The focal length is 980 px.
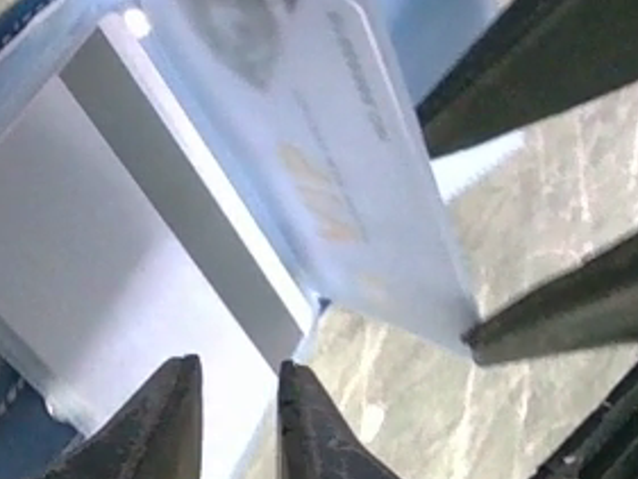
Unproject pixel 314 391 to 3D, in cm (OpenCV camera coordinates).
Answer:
(-0.1, 2.0, 12.6)

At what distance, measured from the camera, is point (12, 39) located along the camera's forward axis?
0.161 meters

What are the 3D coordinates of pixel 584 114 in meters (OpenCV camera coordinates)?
(0.085, -0.040, 0.320)

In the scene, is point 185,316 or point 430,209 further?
point 185,316

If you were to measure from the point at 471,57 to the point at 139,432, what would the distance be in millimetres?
103

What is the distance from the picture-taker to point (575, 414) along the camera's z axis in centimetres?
36.1

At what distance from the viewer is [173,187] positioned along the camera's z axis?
180mm

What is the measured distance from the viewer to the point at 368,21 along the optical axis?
0.468ft

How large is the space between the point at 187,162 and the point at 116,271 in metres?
0.025

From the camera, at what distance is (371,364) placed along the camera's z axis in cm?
26.0

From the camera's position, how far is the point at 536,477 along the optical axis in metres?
0.355

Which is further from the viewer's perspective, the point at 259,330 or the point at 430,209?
the point at 259,330

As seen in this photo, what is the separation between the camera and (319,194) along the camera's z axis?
0.601 ft

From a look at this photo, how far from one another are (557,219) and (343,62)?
0.607 ft

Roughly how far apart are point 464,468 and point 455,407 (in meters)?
0.025

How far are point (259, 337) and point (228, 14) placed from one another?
7.1 cm

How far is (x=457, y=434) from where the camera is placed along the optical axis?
0.301m

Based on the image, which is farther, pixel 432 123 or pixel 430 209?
pixel 432 123

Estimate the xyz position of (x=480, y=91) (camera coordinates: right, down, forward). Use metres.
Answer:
(0.030, -0.027, 0.183)

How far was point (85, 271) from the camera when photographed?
0.166 meters

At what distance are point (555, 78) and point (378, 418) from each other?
4.60 inches
